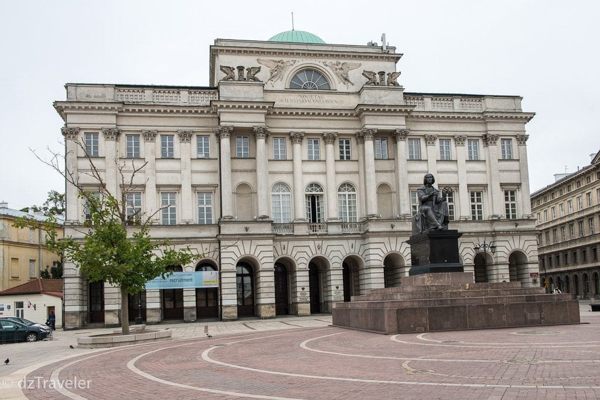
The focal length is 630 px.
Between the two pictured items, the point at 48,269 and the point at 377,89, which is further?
the point at 48,269

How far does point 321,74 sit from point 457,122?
11809 mm

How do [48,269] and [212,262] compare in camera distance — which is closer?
[212,262]

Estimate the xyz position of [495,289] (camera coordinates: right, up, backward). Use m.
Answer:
(7.48, -3.41, -24.05)

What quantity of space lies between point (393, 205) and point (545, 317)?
26.5 metres

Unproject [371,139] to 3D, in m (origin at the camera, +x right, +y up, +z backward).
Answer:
(5.48, 4.61, -48.00)

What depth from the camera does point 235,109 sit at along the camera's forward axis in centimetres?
4606

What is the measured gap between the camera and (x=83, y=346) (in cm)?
2525

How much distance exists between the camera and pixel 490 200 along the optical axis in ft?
167

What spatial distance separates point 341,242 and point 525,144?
1807 centimetres

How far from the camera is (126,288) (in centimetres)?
2733

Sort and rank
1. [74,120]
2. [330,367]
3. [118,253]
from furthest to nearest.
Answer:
[74,120] > [118,253] > [330,367]

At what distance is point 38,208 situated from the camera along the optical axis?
7900 centimetres

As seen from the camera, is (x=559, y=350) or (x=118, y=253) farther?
(x=118, y=253)

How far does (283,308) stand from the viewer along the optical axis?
162 feet

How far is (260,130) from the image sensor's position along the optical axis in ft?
152

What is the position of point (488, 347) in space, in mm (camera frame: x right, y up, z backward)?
(4952, -3882, -16516)

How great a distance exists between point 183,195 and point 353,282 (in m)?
14.9

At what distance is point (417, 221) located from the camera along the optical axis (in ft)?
86.2

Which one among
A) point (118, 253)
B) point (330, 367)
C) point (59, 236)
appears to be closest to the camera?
point (330, 367)

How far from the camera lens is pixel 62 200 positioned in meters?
79.8

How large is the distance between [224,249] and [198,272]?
253cm

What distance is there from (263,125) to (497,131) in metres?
19.6
